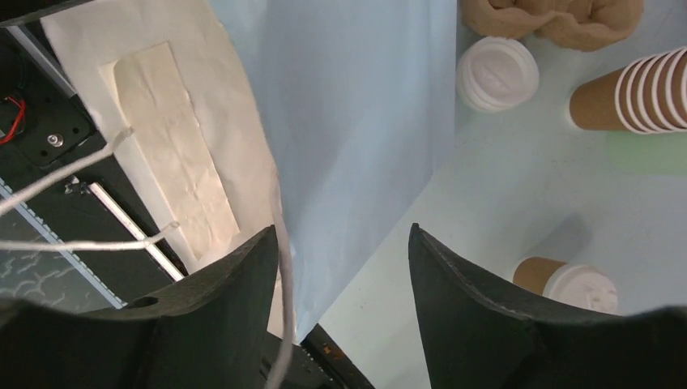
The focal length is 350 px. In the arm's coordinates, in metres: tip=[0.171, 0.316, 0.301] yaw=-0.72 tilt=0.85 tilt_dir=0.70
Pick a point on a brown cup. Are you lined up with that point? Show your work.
Brown cup: at (537, 267)
Where the gripper would land if lowered straight down: (304, 194)
Gap right in the image ≈ 0.302 m
Gap up in the image ≈ -0.097 m
Image right, in the arm's axes = (cos(yaw), sin(yaw)) = (cos(-0.72), sin(-0.72)) = (0.752, -0.659)
Image up, in the arm's axes = (-sin(yaw), cos(yaw)) = (0.659, 0.752)
Move = gap right * image right + gap up * image up = 0.302 * (0.752, -0.659) + (-0.097) * (0.659, 0.752) = (0.163, -0.272) m
Target = tip + move = (0.171, 0.316) + (0.163, -0.272) = (0.334, 0.044) m
Distance to move = sqrt(0.163^2 + (-0.272)^2) = 0.317 m
Lined up (within 0.02 m)? 0.317 >= 0.02, so no
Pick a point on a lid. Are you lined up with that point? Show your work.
Lid: at (578, 287)
Where the gripper would land if lowered straight down: (304, 194)
Gap right in the image ≈ 0.312 m
Gap up in the image ≈ -0.105 m
Image right, in the arm's axes = (cos(yaw), sin(yaw)) = (cos(-0.72), sin(-0.72)) = (0.752, -0.659)
Image up, in the arm's axes = (-sin(yaw), cos(yaw)) = (0.659, 0.752)
Move = gap right * image right + gap up * image up = 0.312 * (0.752, -0.659) + (-0.105) * (0.659, 0.752) = (0.165, -0.285) m
Target = tip + move = (0.171, 0.316) + (0.165, -0.285) = (0.336, 0.031) m
Distance to move = sqrt(0.165^2 + (-0.285)^2) = 0.329 m
Lined up (within 0.02 m)? 0.329 >= 0.02, so no
